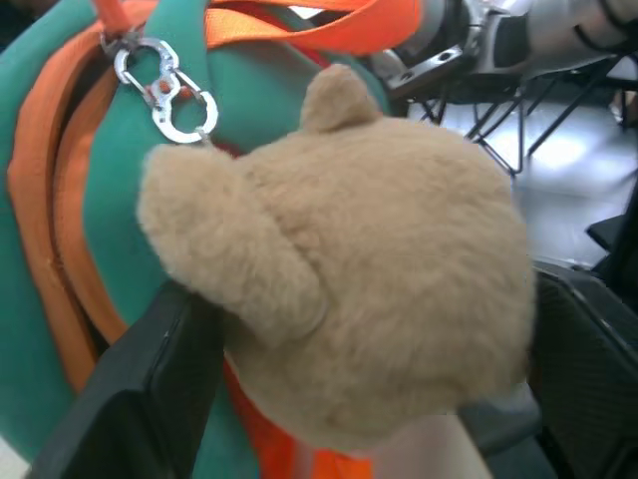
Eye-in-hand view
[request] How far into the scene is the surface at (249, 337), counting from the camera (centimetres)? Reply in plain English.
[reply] 7.6 cm, roughly.
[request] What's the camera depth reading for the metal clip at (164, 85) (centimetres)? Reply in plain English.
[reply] It's about 10.7 cm away.
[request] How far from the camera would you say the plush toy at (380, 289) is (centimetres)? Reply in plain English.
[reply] Its depth is about 6.8 cm.
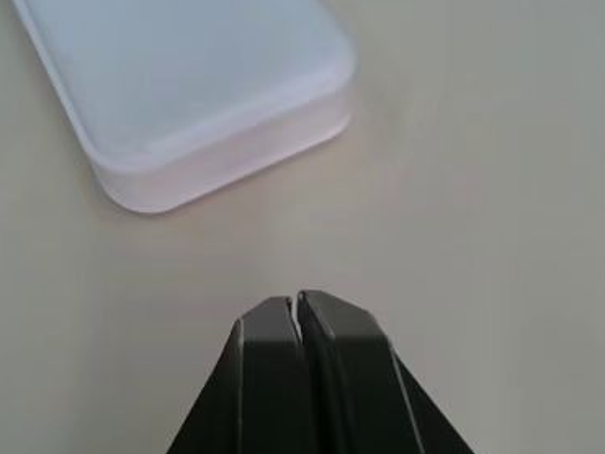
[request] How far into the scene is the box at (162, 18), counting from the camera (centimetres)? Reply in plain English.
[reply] 16.1 cm, roughly.
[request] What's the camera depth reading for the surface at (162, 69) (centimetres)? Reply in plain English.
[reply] It's about 15.2 cm away.
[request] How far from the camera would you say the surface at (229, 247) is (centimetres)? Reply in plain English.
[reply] Its depth is about 15.8 cm.
